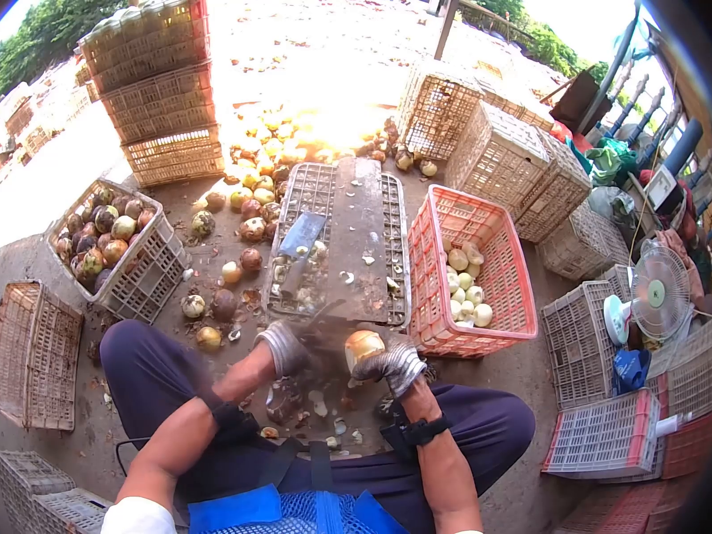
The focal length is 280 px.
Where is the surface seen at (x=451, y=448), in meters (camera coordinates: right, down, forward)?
(0.145, 0.255, 0.314)

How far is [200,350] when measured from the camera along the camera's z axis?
26.49 inches

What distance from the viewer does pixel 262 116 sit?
1085mm

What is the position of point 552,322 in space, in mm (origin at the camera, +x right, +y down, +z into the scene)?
(887, 229, 973)

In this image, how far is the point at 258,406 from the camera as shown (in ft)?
2.180

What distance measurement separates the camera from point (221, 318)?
2.486 feet

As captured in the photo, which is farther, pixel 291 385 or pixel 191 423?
pixel 291 385

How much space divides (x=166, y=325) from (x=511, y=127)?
4.741ft

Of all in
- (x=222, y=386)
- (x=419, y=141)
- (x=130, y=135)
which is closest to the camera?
(x=222, y=386)

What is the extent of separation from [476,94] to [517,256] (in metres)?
0.767

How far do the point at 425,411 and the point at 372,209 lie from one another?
52.4cm

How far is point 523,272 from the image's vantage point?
77.1 cm

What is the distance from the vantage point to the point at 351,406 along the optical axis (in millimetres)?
718

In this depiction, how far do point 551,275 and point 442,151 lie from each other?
2.855ft

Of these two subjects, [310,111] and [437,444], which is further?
[310,111]

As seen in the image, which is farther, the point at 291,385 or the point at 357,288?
the point at 291,385

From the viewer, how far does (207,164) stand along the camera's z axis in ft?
3.226

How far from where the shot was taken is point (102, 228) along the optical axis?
53.3cm

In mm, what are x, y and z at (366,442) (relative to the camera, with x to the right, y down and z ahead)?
(44, 505, 678)

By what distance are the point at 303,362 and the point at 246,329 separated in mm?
494

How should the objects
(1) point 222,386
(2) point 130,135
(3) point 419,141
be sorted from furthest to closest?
(3) point 419,141 > (2) point 130,135 > (1) point 222,386

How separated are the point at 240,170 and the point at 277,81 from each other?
3.366ft

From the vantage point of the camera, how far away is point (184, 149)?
0.894 metres
